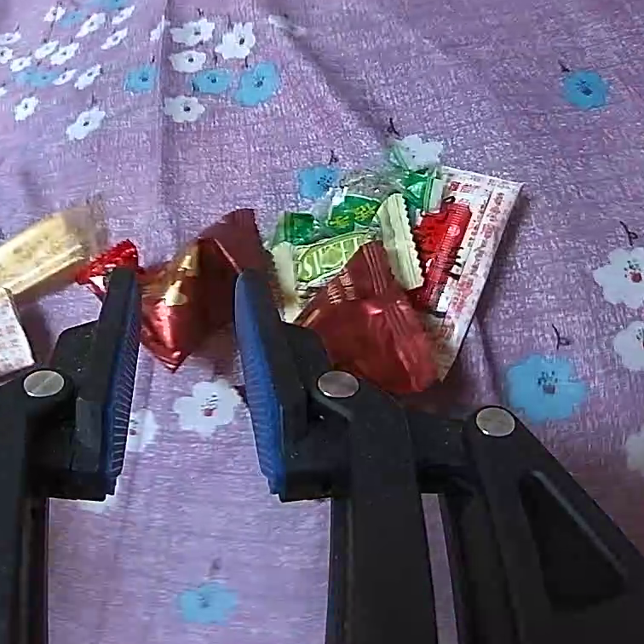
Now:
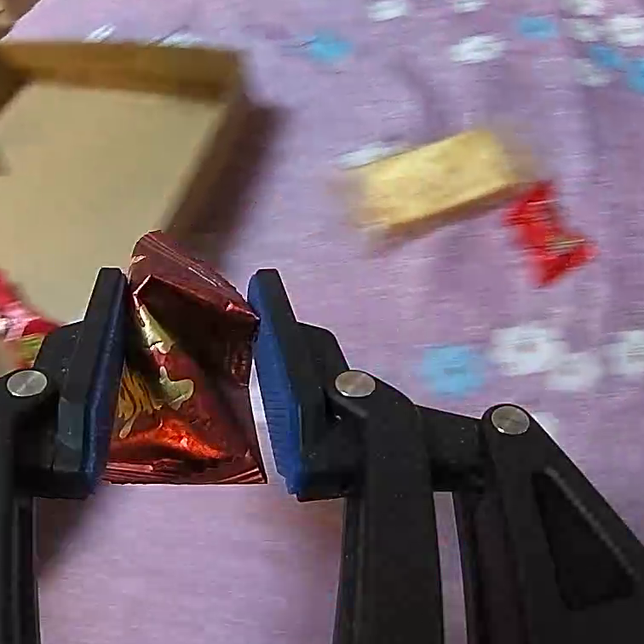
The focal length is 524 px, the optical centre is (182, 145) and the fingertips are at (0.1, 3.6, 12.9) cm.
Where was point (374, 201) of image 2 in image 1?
out of view
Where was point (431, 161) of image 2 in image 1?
[12, 253]
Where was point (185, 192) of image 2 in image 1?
out of view
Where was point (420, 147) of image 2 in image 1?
[8, 242]
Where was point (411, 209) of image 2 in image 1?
out of view
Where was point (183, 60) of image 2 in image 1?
out of view
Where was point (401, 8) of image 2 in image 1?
[37, 102]
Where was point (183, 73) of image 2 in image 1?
out of view
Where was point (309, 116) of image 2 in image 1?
out of view
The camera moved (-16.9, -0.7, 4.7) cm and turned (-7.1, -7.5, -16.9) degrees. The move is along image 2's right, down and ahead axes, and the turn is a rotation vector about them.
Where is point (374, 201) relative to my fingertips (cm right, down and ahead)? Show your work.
Match in image 1: out of view, so can't triangulate
Depth by eye ≈ 21.6 cm
Right of the camera ≈ 8.3 cm
Down from the camera ≈ 2.4 cm
From the fingertips = (right, down, depth) − fingertips = (8.3, 2.4, 21.6) − (0.1, 3.6, 12.9) = (8.2, -1.2, 8.7) cm
Would the fingertips close on that exact spot? no
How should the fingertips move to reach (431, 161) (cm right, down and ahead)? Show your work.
Match in image 1: (12, 253)
Lens distortion: too large to triangulate
Depth by eye ≈ 21.5 cm
Right of the camera ≈ 11.1 cm
Down from the camera ≈ 0.7 cm
From the fingertips = (right, down, depth) − fingertips = (11.1, 0.7, 21.5) − (0.1, 3.6, 12.9) = (11.0, -2.9, 8.6) cm
Would the fingertips close on that exact spot? no
